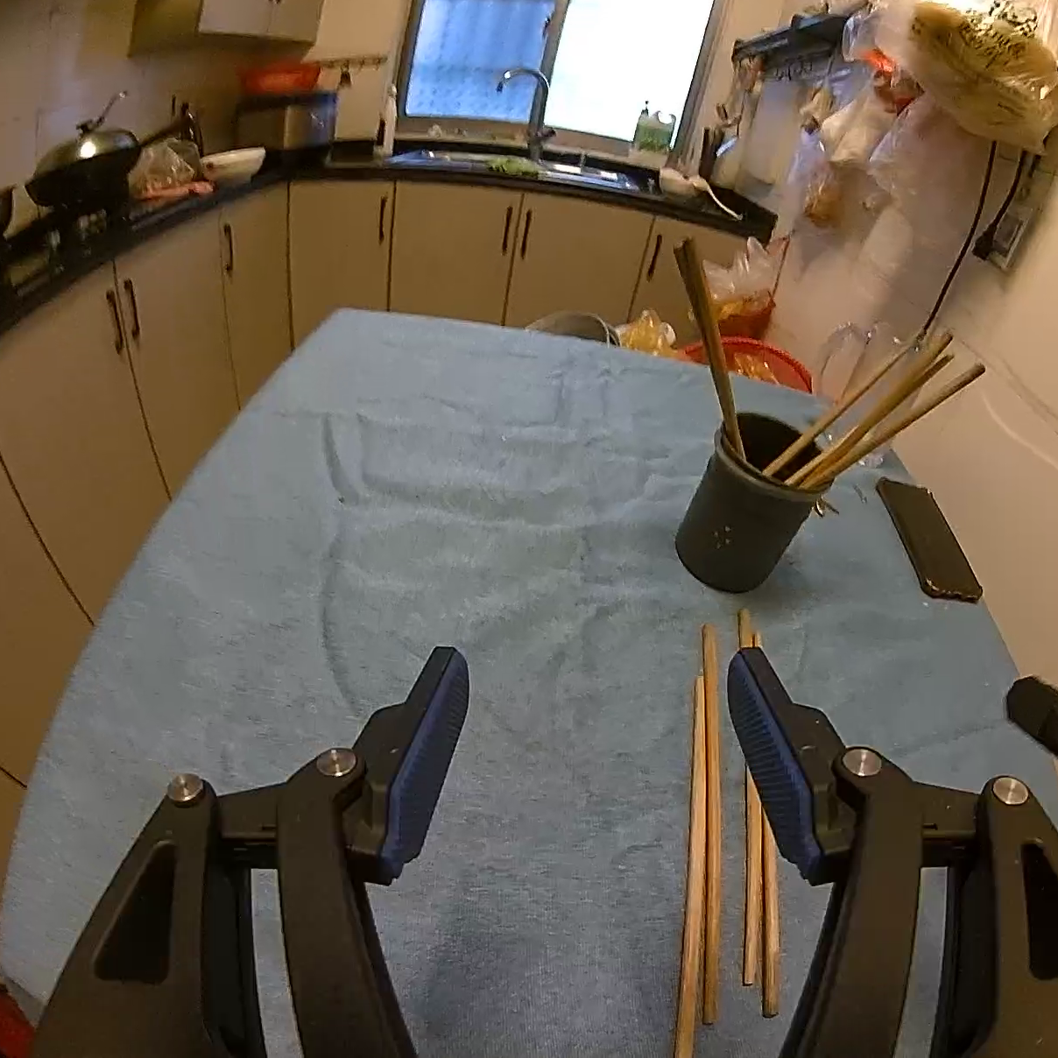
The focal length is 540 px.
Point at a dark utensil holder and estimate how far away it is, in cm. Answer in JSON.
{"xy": [743, 518], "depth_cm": 32.3}
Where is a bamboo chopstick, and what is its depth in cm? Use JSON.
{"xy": [694, 913], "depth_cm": 19.6}
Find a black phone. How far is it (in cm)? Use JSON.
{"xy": [937, 557], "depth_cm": 43.9}
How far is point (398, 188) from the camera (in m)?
1.207
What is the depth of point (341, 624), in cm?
27.5
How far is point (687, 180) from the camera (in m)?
1.295
